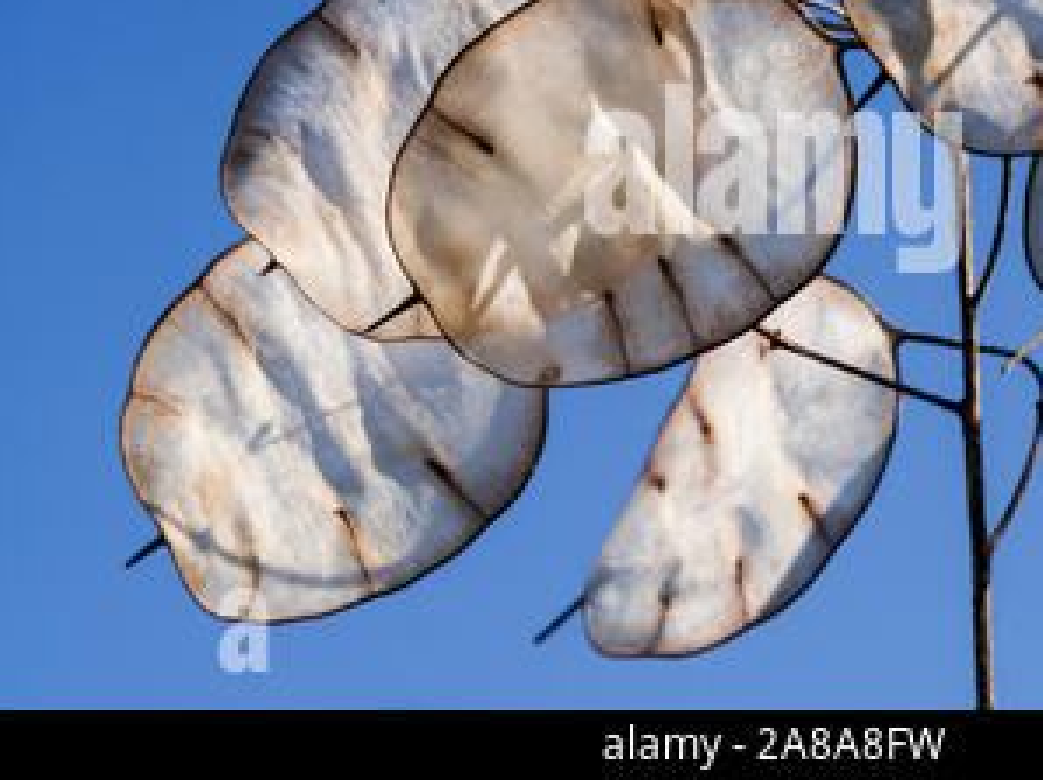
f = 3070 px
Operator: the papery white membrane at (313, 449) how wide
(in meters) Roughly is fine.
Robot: 0.03 m
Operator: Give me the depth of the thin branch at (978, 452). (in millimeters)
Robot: 242 mm
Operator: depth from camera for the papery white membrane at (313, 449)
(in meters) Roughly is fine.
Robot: 0.26 m
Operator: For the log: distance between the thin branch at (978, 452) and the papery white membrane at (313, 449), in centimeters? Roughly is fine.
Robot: 6 cm
